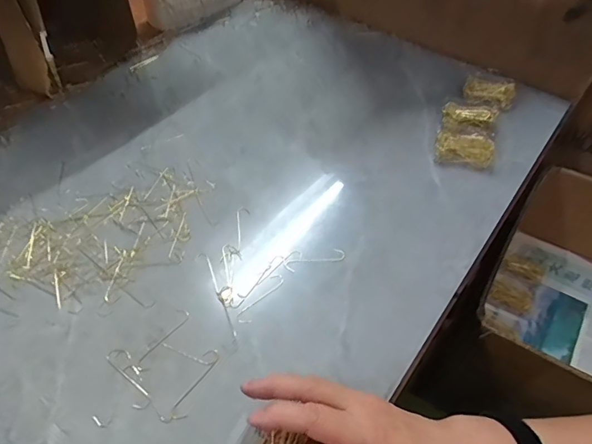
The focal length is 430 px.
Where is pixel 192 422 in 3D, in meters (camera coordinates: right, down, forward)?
(-0.085, 0.165, 0.352)

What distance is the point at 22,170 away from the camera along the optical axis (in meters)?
0.537

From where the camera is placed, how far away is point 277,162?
56.4 centimetres

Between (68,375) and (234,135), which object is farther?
(234,135)

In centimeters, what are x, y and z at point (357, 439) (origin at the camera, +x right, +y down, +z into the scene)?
(4.0, 14.2, 27.9)

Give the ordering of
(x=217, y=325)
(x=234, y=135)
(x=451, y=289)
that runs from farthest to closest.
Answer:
(x=234, y=135) → (x=451, y=289) → (x=217, y=325)

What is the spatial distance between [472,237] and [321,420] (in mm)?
297

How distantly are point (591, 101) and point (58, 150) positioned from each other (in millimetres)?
754

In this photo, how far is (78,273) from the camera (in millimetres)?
438

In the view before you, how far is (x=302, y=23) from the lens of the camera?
0.826 metres

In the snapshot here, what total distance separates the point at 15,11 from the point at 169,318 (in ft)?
1.493

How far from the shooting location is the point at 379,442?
280 millimetres

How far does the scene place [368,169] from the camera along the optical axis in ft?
1.778

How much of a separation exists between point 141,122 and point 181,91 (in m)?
0.091

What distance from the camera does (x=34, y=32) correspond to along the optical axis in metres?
0.574

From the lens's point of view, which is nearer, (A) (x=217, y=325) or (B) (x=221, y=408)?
(B) (x=221, y=408)

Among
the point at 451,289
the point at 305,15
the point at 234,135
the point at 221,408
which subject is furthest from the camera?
the point at 305,15

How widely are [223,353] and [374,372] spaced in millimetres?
136

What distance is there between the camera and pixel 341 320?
1.349 feet

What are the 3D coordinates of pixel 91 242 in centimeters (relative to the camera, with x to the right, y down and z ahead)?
(-22.1, 2.2, 46.3)

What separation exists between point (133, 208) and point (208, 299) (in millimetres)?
152

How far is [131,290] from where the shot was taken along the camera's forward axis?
428mm
